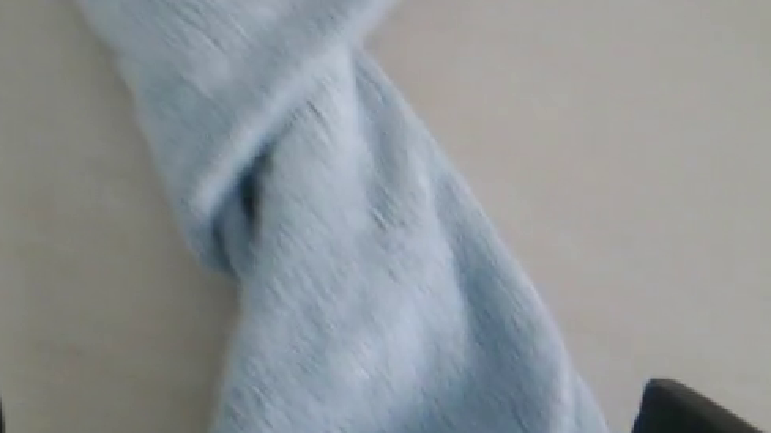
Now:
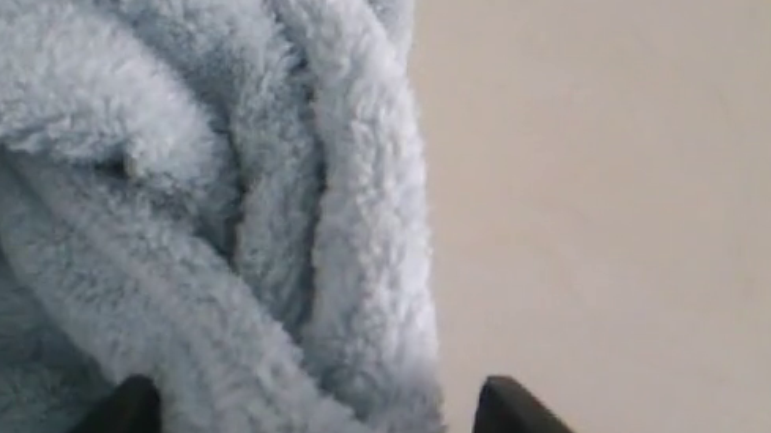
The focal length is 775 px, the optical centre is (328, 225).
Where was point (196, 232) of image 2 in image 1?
out of view
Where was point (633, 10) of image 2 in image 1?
out of view
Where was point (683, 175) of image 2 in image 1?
out of view
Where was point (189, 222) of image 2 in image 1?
out of view
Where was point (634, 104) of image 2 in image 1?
out of view
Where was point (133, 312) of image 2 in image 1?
out of view
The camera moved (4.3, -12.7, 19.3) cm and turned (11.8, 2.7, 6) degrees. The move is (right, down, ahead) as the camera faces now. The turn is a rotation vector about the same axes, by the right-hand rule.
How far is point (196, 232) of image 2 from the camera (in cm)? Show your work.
In image 1: out of view, so can't triangulate
Depth by eye ≈ 12.1 cm
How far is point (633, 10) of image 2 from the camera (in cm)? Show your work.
In image 1: out of view, so can't triangulate
Depth by eye ≈ 20.2 cm
